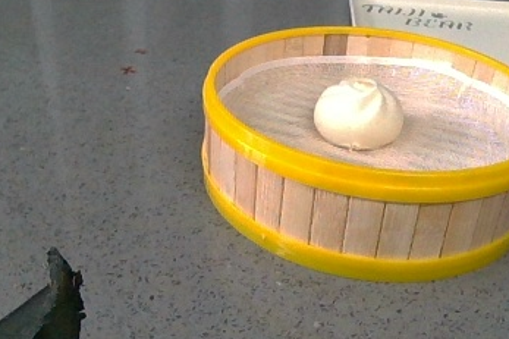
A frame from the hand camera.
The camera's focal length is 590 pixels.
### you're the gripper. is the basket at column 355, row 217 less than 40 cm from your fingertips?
Yes.

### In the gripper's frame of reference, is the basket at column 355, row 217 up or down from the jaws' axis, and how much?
Down: 9.6 cm.

